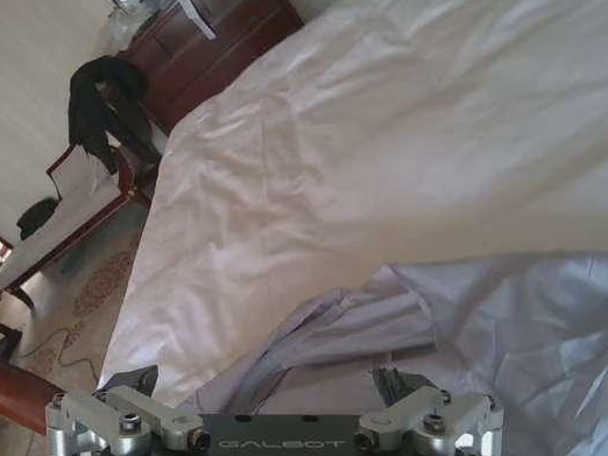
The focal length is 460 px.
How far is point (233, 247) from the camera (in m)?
0.80
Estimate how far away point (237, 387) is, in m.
0.51
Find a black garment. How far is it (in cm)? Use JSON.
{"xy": [94, 114], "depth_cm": 279.5}
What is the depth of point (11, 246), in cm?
444.2
